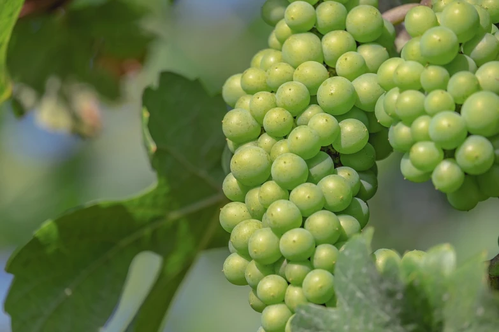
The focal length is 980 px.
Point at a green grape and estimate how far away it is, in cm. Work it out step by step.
Position in the image: (302, 49)
Endpoints: (282, 52), (321, 46)
Apparent span = √((321 − 282)² + (52 − 46)²) = 39 px
Physical span ≈ 1.3 cm
Depth = focal length × physical span ÷ apparent span = 980 × 1.3 ÷ 39 = 32.7 cm
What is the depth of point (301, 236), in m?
0.29
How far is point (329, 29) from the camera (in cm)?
32.8
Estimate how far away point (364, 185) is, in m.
0.32
